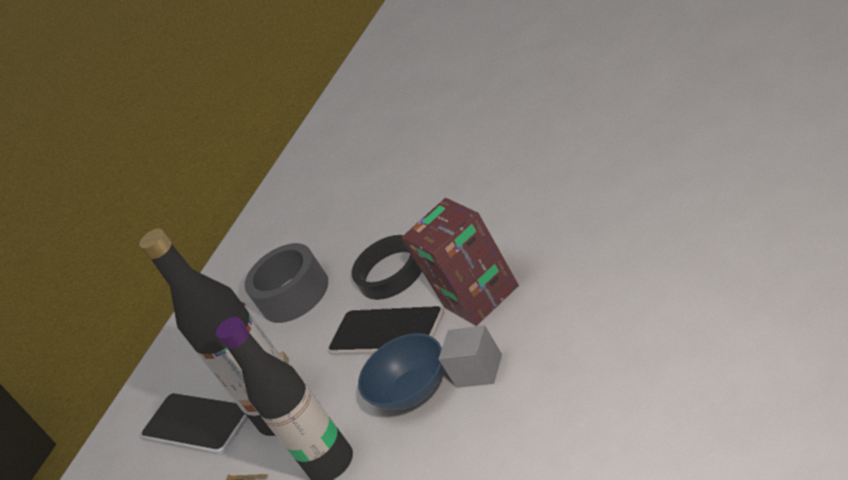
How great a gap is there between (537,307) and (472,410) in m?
0.158

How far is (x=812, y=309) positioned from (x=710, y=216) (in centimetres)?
21.2

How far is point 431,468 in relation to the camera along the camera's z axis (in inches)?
58.22

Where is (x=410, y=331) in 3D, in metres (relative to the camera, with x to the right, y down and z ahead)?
(-0.016, 0.112, 1.653)

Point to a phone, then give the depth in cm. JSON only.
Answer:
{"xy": [195, 423], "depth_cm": 170.6}

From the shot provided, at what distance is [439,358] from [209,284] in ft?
0.893

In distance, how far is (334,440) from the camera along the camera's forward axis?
4.981 ft

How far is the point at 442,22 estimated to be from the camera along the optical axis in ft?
7.240

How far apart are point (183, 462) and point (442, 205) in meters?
0.453

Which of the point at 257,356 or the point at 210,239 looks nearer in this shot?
the point at 257,356

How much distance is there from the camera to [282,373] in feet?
4.784

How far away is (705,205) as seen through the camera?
1.597m

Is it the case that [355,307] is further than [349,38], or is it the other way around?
[349,38]

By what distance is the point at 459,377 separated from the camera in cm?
153.9

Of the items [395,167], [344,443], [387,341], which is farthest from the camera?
[395,167]

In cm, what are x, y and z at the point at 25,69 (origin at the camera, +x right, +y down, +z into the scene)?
(-139.6, -59.7, 474.9)

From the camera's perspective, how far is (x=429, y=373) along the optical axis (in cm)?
158.8

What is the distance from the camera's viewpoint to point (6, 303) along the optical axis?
359.0 centimetres
